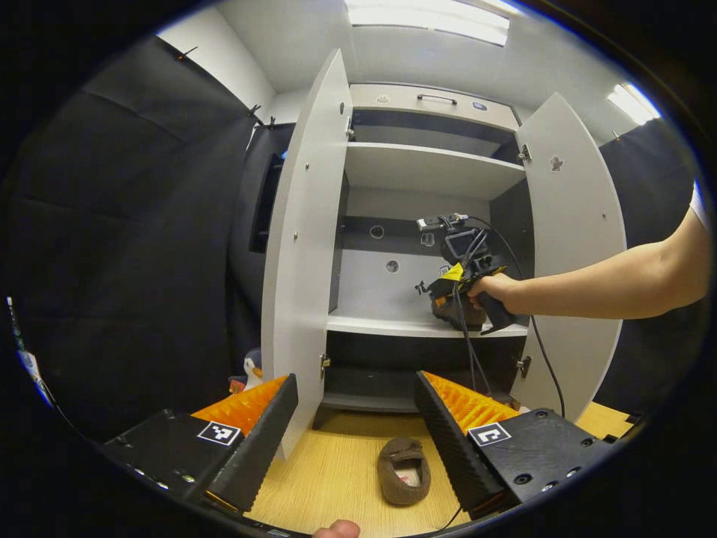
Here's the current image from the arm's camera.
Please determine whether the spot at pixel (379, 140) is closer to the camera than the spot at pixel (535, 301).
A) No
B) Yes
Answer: A
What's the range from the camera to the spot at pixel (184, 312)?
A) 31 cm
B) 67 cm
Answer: B
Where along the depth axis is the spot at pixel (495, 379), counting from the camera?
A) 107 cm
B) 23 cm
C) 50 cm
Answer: C
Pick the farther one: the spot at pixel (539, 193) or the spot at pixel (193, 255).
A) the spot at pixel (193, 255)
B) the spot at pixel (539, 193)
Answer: A
